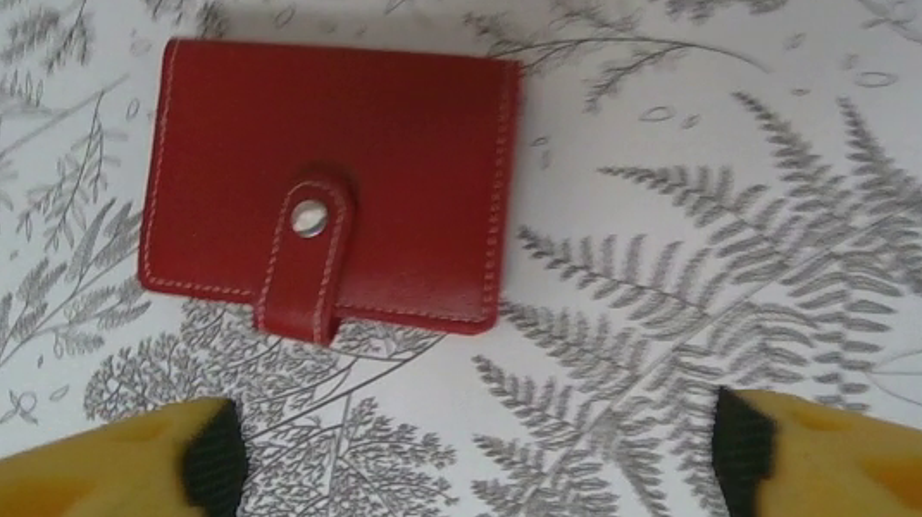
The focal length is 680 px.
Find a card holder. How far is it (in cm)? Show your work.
Location: (330, 185)
Endpoints: (150, 177), (506, 211)
Span in the image = √((506 − 150)² + (211 − 177)²) = 358 px
Physical span ≈ 10.2 cm
Depth = focal length × physical span / span in the image = 680 × 10.2 / 358 = 19.4 cm
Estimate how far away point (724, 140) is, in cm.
18.8
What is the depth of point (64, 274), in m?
0.21
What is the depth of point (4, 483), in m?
0.07
